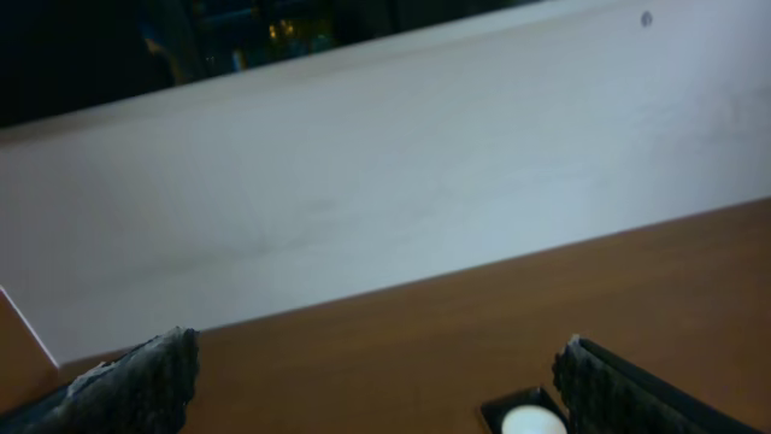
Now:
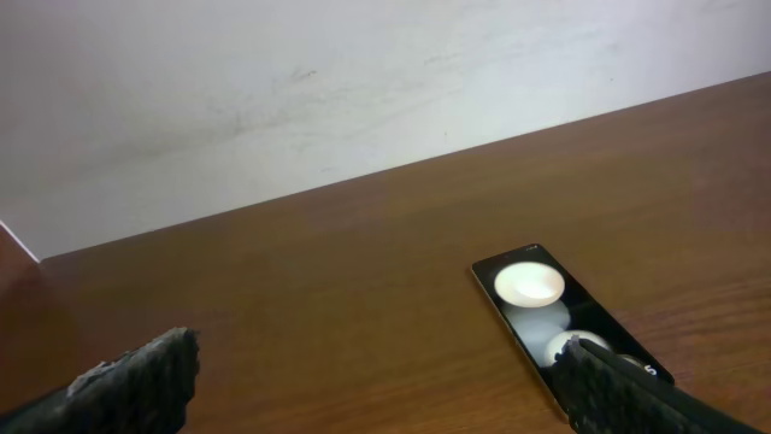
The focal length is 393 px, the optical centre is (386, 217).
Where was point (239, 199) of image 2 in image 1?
[256, 309]
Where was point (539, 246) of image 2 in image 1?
[544, 389]
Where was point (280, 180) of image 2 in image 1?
[297, 292]
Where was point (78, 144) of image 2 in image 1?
[115, 257]
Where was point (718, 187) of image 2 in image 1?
[708, 332]
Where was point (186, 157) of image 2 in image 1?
[211, 270]
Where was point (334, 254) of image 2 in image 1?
[349, 382]
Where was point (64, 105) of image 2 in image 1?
[108, 224]
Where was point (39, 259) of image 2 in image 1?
[58, 364]
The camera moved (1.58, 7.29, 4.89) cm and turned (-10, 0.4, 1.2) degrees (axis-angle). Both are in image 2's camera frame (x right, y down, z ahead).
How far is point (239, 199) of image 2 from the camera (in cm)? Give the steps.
In image 1: (256, 309)
Lens distortion: small
With the camera's turn undone = (256, 309) rotated by (10, -0.4, -1.2) degrees = (257, 242)
Shift in y = 242 − 199 = 43 px
Pixels from centre = 242 − 217 = 25 px
Depth = (focal length × move down − pixels from centre × move ahead) / shift = (393 × 7.29 − 25 × 4.89) / 43 = (2864.97 − 122.25) / 43 = 2742.72 / 43 = 63.8 cm
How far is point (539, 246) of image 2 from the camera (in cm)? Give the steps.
In image 1: (544, 389)
Lens distortion: small
With the camera's turn undone = (544, 389) rotated by (10, -0.4, -1.2) degrees = (535, 309)
Shift in y = 309 − 246 = 63 px
Pixels from centre = 309 − 217 = 92 px
Depth = (focal length × move down − pixels from centre × move ahead) / shift = (393 × 7.29 − 92 × 4.89) / 63 = (2864.97 − 449.88) / 63 = 2415.09 / 63 = 38.3 cm
